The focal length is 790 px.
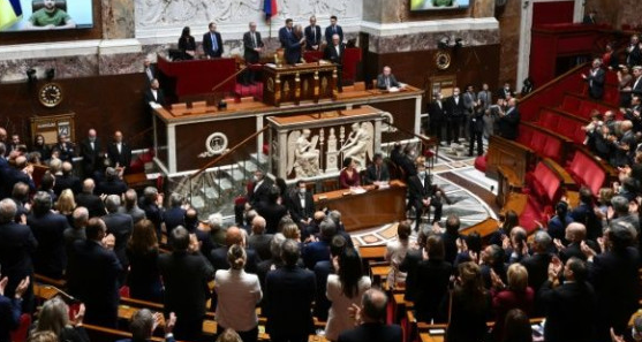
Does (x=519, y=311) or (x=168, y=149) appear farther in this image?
(x=168, y=149)

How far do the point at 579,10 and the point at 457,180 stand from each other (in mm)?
7590

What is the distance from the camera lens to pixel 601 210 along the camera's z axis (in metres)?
8.26

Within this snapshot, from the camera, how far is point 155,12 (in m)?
14.5

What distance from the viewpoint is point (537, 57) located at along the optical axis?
1898cm

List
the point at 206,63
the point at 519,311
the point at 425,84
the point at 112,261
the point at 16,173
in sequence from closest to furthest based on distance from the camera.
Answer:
the point at 519,311 < the point at 112,261 < the point at 16,173 < the point at 206,63 < the point at 425,84

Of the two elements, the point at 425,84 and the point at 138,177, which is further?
the point at 425,84

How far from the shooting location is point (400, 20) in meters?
16.7

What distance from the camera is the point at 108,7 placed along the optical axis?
45.0 ft

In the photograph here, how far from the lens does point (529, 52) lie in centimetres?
1905

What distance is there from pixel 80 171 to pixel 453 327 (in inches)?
362

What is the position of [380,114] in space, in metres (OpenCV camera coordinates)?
(1.02, -0.96, 13.44)

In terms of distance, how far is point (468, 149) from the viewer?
53.8ft

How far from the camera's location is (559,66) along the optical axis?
62.5 feet

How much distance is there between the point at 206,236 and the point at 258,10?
368 inches

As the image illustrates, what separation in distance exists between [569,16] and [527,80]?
2370mm

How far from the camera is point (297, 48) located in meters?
14.7

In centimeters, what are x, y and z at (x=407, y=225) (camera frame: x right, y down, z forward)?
(75, 47, 692)

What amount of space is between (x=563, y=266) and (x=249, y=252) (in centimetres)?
248

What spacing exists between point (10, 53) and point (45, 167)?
3239mm

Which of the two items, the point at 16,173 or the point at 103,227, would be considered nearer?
the point at 103,227

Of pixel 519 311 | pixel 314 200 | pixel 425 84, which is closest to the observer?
pixel 519 311

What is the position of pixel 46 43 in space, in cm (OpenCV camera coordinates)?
(-470, -219, 1335)
